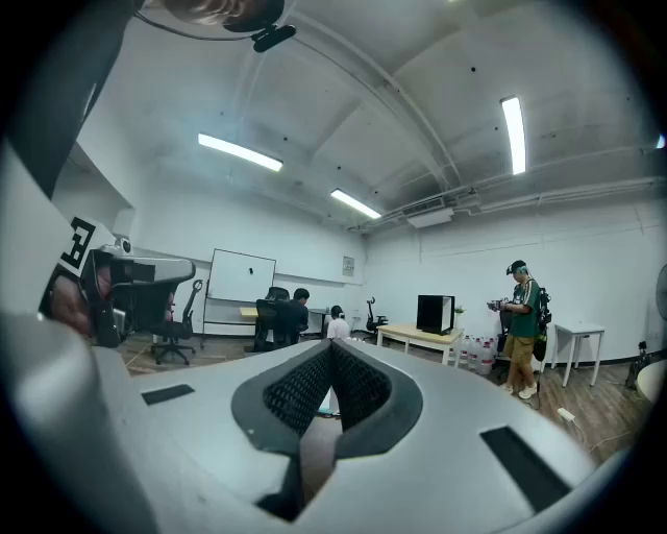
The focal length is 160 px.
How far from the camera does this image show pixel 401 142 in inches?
80.25

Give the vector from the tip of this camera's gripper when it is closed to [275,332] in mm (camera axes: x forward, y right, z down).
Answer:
(1755, -721, 826)

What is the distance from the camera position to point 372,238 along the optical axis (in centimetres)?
494.5

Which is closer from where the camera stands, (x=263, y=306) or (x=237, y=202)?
(x=263, y=306)

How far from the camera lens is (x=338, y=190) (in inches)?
99.10

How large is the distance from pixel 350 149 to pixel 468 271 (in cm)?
322.0

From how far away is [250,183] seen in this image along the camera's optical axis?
9.651 feet

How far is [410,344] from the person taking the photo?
324.4 centimetres

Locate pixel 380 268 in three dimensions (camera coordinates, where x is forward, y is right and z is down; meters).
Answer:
(4.453, 1.408, 0.142)

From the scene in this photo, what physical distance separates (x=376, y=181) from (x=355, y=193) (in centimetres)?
58.2

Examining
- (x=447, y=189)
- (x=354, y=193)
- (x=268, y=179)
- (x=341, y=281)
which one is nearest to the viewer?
(x=447, y=189)

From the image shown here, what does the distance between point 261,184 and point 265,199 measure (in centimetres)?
36.6

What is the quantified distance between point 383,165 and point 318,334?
4.006 meters

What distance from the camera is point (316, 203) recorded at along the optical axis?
371.9 cm

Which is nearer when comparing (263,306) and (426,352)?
(263,306)

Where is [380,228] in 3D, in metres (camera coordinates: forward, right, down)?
(4.669, 1.493, -1.071)

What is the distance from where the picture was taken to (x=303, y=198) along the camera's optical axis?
3.533 meters

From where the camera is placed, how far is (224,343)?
241.1 centimetres

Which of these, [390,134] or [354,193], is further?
[354,193]

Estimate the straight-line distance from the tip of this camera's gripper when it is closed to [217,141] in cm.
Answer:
258.7

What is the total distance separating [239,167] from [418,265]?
4526 millimetres

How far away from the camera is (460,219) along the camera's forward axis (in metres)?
2.858

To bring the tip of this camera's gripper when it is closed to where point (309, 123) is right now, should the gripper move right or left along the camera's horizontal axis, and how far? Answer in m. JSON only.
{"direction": "left", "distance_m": 0.340}

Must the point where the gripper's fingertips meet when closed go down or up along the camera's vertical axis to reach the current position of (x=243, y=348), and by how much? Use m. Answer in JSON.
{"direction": "down", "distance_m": 1.481}

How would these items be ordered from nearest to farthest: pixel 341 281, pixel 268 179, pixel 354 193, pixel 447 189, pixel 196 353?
pixel 196 353 → pixel 447 189 → pixel 268 179 → pixel 354 193 → pixel 341 281

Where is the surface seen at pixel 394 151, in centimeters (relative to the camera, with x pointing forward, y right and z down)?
(224.3, 105.3, -190.2)

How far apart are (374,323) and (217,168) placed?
16.272 ft
